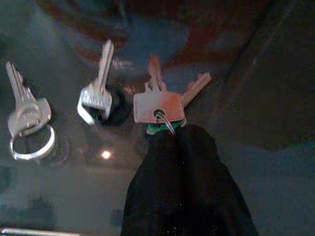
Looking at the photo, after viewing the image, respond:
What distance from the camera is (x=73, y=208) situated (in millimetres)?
113

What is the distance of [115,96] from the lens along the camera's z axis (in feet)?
0.393

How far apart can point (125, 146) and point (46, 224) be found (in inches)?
2.24

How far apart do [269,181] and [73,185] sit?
0.343 feet

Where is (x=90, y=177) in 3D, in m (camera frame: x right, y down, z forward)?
(-0.037, 0.033, 0.116)

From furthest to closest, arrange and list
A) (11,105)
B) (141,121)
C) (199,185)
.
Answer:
1. (11,105)
2. (141,121)
3. (199,185)

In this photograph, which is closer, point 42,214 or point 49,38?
point 42,214

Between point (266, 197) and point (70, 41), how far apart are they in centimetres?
15.7

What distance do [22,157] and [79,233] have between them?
0.174ft

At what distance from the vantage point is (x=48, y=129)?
128mm

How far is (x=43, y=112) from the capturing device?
0.124 metres

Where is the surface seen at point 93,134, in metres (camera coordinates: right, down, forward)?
(-0.038, 0.009, 0.125)

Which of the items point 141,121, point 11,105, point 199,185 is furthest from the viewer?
point 11,105

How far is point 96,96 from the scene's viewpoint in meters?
0.116

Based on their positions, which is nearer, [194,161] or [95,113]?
[194,161]

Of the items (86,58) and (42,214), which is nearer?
(42,214)

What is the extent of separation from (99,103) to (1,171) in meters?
0.071

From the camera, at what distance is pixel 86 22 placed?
153 millimetres

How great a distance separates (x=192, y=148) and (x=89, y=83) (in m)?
0.089

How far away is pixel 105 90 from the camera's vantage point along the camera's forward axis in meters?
0.117

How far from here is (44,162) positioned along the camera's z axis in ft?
0.401

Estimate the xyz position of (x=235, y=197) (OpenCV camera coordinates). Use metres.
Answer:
(0.023, 0.023, 0.061)

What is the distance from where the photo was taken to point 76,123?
4.99 inches
